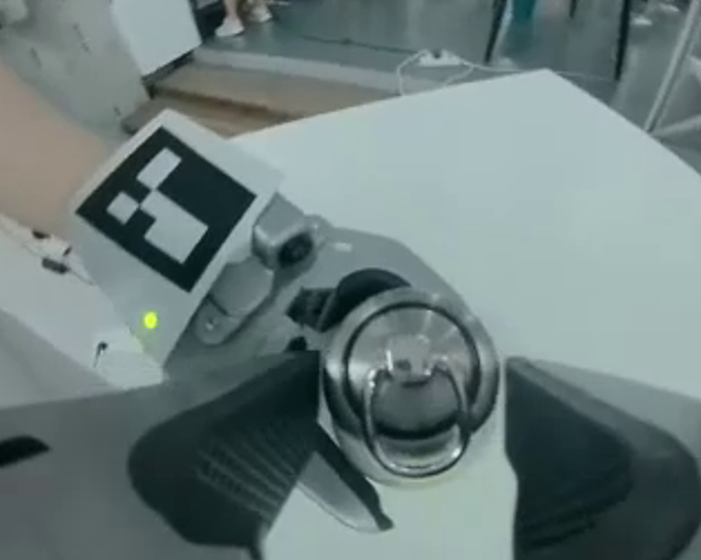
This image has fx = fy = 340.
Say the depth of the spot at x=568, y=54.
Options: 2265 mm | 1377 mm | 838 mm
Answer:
1377 mm
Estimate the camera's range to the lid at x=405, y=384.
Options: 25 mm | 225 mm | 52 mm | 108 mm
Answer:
108 mm
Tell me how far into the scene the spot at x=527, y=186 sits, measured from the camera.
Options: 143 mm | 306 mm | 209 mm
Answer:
306 mm
